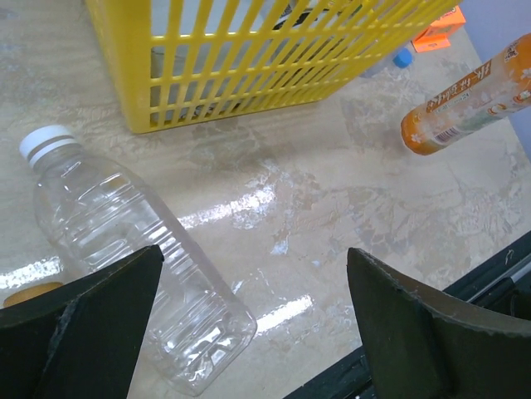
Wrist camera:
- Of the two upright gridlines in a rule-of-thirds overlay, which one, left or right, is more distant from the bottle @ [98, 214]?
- Right
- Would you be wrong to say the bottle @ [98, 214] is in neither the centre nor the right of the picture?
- No
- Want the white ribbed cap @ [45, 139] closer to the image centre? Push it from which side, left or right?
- Left
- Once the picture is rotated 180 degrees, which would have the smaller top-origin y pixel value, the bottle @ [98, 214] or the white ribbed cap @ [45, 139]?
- The bottle
